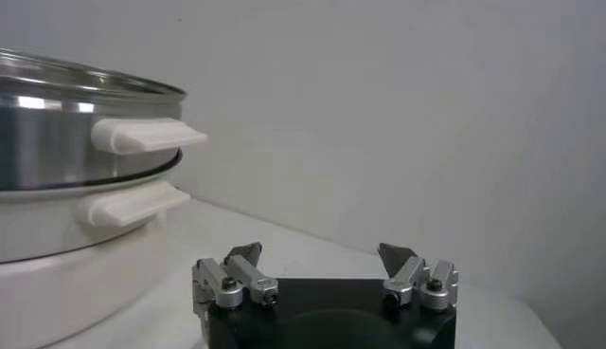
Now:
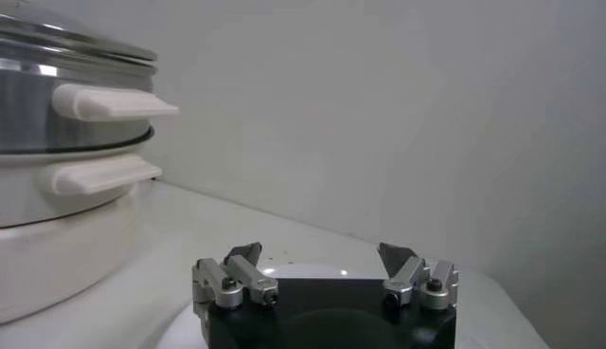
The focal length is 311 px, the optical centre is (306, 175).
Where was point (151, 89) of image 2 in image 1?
[181, 116]
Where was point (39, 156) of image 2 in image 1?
[76, 189]
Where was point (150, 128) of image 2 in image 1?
[178, 152]
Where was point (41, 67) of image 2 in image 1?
[80, 105]
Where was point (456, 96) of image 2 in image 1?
[490, 113]
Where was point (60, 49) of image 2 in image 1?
[97, 87]
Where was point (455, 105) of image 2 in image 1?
[489, 123]
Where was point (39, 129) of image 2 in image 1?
[77, 163]
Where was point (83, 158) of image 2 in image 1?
[117, 188]
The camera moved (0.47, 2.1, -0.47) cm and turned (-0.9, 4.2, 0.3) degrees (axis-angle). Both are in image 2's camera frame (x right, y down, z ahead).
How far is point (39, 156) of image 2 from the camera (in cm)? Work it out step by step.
In image 1: (76, 189)
Lens distortion: small
Corrected for the turn = (76, 189) rotated by (0.9, -4.2, -0.3) degrees = (39, 186)
Parallax in y = 186 − 156 = 30 px
Pixels from centre = 186 − 175 = 11 px
Depth = (focal length × move down − pixels from centre × move ahead) / parallax = (311 × 2.1 − 11 × (-0.47)) / 30 = (653.1 − (-5.17)) / 30 = 658.27 / 30 = 21.9 cm
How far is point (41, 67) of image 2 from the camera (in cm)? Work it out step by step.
In image 1: (80, 105)
Lens distortion: small
Corrected for the turn = (80, 105) rotated by (0.9, -4.2, -0.3) degrees = (42, 97)
Parallax in y = 97 − 67 = 30 px
Pixels from centre = 97 − 175 = -78 px
Depth = (focal length × move down − pixels from centre × move ahead) / parallax = (311 × 2.1 − (-78) × (-0.47)) / 30 = (653.1 − 36.66) / 30 = 616.44 / 30 = 20.5 cm
